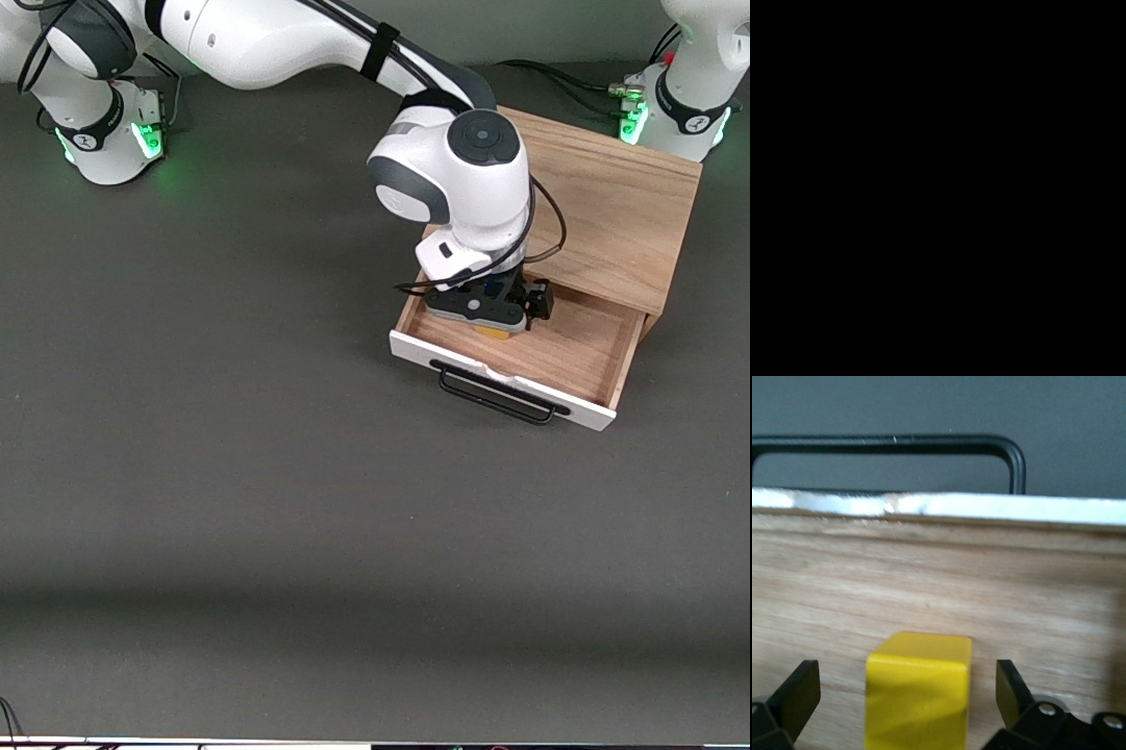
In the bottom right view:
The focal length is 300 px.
Along the camera's viewing axis, the point at (920, 544) is nineteen centimetres out.
The camera depth at the block @ (918, 692) is fourteen centimetres.
The distance between the lens and the point at (811, 582) is nineteen centimetres.
The direct distance between the point at (920, 544) and the block @ (918, 692) works out to nine centimetres.
The real-world distance between the point at (855, 643) and the point at (975, 703) is approximately eight centimetres.
The point at (855, 643) appears at a camera distance of nineteen centimetres.
